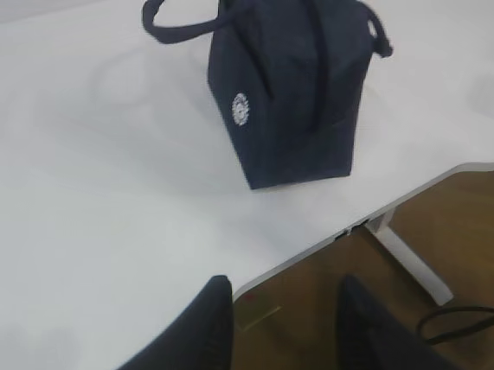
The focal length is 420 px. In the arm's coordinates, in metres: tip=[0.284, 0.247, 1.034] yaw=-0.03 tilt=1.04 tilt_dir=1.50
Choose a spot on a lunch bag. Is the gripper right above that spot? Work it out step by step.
Lunch bag: at (291, 94)
Where the gripper would land: below the image
Gap right in the image: about 0.017 m
Gap up in the image: about 0.241 m
Image right, in the arm's axes = (cos(yaw), sin(yaw)) = (cos(-0.03), sin(-0.03)) = (1.000, -0.030)
Image up, in the arm's axes = (-sin(yaw), cos(yaw)) = (0.030, 1.000)
Move = gap right * image right + gap up * image up = 0.017 * (1.000, -0.030) + 0.241 * (0.030, 1.000) = (0.024, 0.240) m
Target = tip + move = (0.284, 0.247) + (0.024, 0.240) = (0.308, 0.487) m
Distance to move = sqrt(0.024^2 + 0.240^2) = 0.241 m
Lined up (within 0.02 m)? 0.241 >= 0.02, so no
